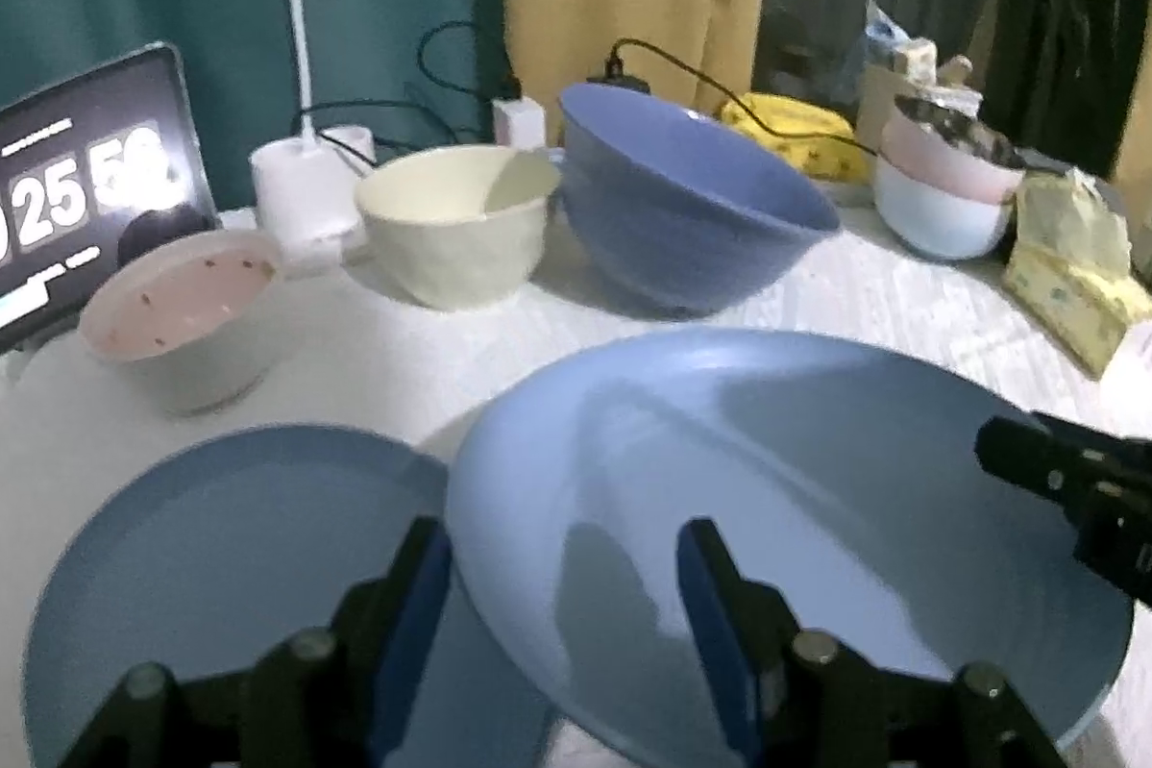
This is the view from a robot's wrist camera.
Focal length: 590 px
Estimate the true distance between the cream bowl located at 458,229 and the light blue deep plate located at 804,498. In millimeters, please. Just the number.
199
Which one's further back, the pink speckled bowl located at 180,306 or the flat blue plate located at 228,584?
pink speckled bowl
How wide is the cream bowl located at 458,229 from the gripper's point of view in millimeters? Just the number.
96
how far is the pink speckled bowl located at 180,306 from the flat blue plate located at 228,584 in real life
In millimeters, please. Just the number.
191
